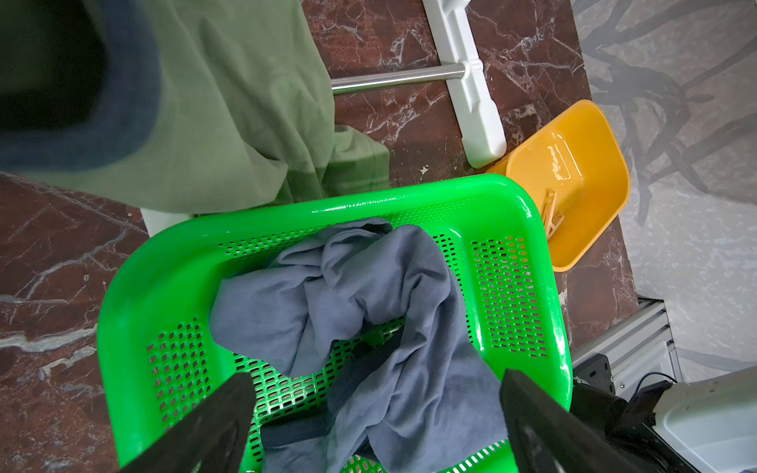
Left of the end effector or right of it, where's the basket seen at (164, 365)? Format: JSON
Answer: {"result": "left"}
Tool tip moves 3.4 cm along its heading. Still short of the basket seen at (164, 365) afterwards? Format: JSON
Answer: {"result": true}
